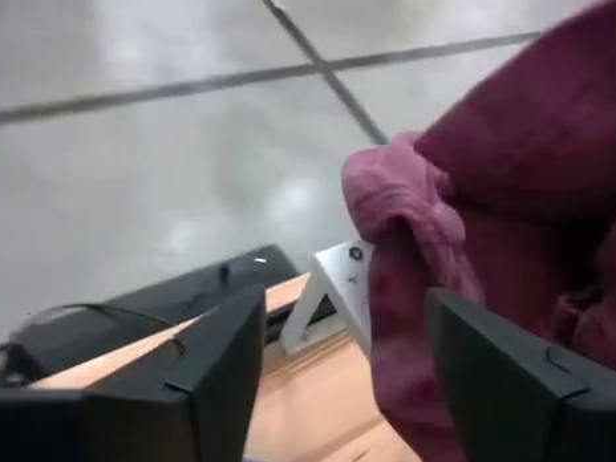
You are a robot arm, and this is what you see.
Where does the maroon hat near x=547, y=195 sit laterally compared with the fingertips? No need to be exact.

Right 9 cm

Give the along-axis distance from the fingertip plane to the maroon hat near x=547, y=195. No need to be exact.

9 cm

